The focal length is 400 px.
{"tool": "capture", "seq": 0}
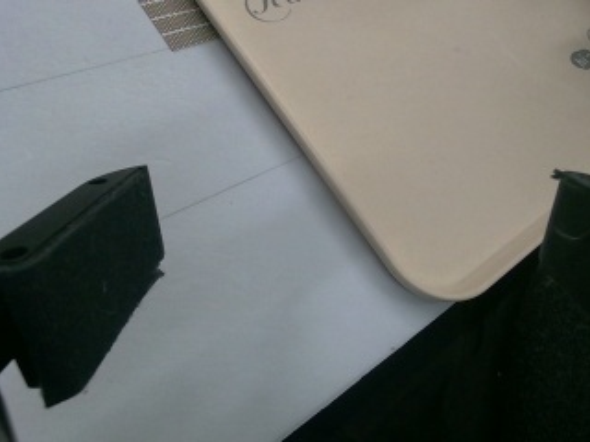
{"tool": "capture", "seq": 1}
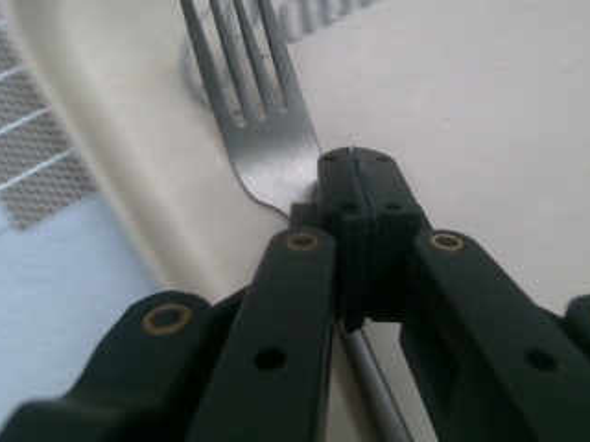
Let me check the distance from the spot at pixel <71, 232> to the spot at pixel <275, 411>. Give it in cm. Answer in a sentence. I get 8.3 cm.
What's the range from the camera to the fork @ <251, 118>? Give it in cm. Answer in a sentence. The depth is 10.8 cm.
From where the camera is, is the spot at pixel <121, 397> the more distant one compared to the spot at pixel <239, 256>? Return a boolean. false
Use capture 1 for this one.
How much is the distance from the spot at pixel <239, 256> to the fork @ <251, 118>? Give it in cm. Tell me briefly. approx 3.7 cm
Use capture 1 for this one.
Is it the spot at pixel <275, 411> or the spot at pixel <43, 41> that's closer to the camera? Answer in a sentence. The closer one is the spot at pixel <275, 411>.
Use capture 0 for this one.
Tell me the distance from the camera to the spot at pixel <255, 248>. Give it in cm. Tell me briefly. Around 18.7 cm.
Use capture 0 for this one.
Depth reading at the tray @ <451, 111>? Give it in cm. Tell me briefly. About 24.7 cm.
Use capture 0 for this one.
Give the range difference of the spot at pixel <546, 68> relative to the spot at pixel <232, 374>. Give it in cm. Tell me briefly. Close to 12.5 cm.
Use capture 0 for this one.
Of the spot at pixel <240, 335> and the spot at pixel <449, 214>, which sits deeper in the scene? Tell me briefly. the spot at pixel <449, 214>
